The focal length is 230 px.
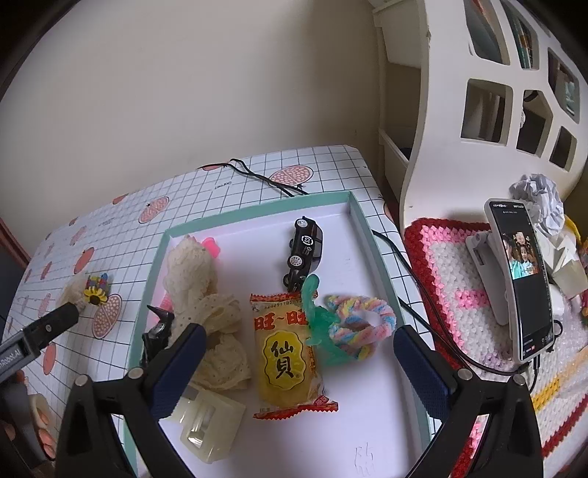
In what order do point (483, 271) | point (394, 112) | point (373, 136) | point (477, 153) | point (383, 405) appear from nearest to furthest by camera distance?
1. point (383, 405)
2. point (477, 153)
3. point (483, 271)
4. point (394, 112)
5. point (373, 136)

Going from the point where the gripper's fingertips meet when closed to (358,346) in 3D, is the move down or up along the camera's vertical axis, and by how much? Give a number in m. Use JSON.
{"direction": "down", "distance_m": 0.023}

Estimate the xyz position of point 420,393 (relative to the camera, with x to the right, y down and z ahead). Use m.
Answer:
(0.049, 0.054, 0.070)

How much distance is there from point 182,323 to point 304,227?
0.431ft

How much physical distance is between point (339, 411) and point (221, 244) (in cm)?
21.1

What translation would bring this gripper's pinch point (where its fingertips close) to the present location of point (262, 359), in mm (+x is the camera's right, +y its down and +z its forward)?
(-26, 33, 15)

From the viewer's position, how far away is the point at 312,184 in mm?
313

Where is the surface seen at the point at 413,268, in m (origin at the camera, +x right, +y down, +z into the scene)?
(0.119, 0.009, 0.211)

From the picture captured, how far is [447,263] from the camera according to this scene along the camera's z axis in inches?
8.16

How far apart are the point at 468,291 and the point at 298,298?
17.7 centimetres

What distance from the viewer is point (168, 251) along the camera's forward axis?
0.806 feet

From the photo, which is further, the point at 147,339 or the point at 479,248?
the point at 479,248

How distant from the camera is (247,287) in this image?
212 millimetres

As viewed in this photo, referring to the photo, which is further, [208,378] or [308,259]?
[308,259]

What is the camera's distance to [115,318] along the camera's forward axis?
0.213 metres

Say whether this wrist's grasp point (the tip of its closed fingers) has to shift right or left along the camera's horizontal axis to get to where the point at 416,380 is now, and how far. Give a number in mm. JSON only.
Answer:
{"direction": "right", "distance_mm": 48}

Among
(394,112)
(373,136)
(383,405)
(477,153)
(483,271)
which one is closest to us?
(383,405)

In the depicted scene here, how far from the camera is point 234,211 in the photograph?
0.245 metres

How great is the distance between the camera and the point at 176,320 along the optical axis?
14.2 cm

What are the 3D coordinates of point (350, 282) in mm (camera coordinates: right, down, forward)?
(47, 21, 200)

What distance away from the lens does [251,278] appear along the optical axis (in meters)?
0.218

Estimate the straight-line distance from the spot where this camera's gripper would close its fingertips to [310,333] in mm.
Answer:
30

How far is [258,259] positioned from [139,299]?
6.48 inches

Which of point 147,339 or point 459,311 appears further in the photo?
point 459,311

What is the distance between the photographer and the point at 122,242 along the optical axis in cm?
30.9

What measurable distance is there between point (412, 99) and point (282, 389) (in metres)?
0.524

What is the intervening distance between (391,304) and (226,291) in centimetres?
15.1
